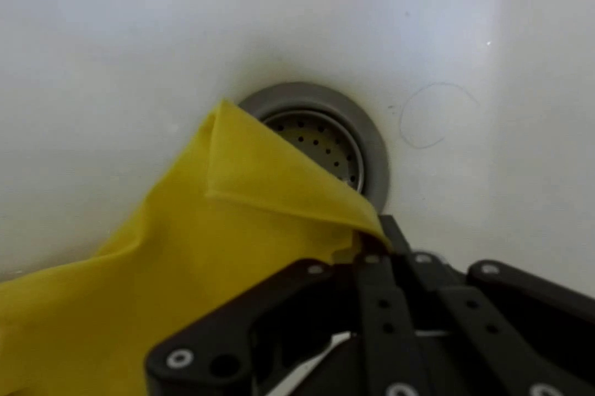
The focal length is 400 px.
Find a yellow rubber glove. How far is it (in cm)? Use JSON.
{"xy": [51, 333], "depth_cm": 19.6}
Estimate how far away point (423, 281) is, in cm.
11.5
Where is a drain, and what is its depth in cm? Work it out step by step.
Location: (308, 113)
Edge pixels: (273, 86), (388, 173)
Apparent size = sqrt((388 - 273)^2 + (173 - 86)^2) = 144 px
Actual size ≈ 8.9 cm
Distance from the camera = focal length * actual size / apparent size = 400 * 8.9 / 144 = 24.7 cm
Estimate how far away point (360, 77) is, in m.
0.246
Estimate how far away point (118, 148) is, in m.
0.228
